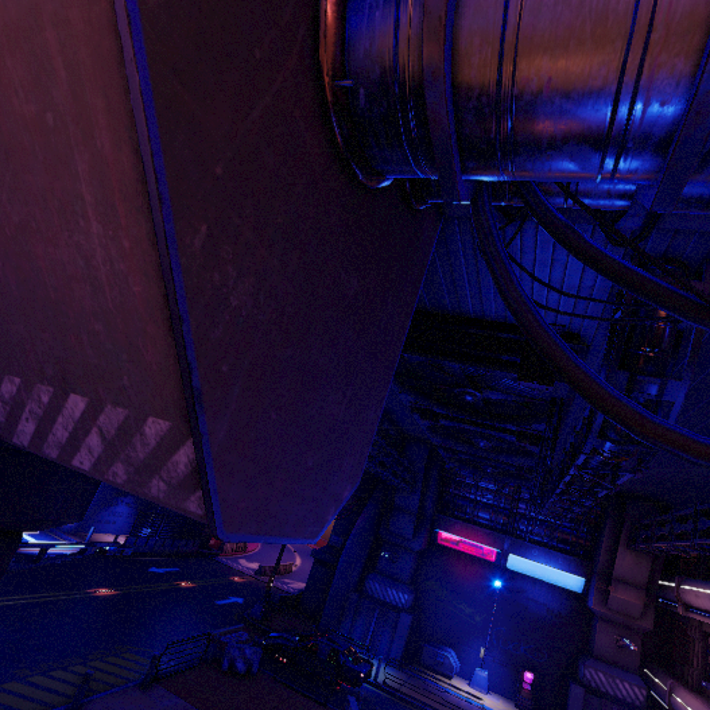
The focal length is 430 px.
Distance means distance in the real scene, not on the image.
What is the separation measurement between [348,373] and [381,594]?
26638 millimetres

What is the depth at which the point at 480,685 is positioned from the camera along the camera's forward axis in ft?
81.4

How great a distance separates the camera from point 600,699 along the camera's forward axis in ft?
68.6

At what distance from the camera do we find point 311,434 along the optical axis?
13.3ft

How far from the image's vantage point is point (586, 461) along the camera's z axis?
30.1 ft

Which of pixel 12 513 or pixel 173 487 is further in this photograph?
pixel 12 513

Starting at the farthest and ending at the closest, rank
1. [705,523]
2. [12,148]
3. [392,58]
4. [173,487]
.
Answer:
[705,523] > [173,487] > [392,58] > [12,148]

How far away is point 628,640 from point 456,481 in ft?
38.0

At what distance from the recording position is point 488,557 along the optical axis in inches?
1104

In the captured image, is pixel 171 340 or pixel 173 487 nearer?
pixel 171 340

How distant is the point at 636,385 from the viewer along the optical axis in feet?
21.2

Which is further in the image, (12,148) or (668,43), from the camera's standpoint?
(12,148)

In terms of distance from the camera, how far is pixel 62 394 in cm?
346

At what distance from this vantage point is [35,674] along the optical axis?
567 inches

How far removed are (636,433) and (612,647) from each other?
89.3 ft

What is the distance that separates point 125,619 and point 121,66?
24747mm

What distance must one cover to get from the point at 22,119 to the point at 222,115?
114 cm

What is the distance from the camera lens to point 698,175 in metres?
2.84

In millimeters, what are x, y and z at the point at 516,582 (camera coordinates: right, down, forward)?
(10541, 14769, 27208)

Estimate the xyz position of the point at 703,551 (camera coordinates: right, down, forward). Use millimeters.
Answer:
(12532, 7063, 14679)

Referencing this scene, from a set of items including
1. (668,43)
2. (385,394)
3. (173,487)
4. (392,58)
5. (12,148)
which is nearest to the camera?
(668,43)

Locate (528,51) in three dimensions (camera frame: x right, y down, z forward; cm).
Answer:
(108, -186, 261)

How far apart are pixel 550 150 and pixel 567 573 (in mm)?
29642
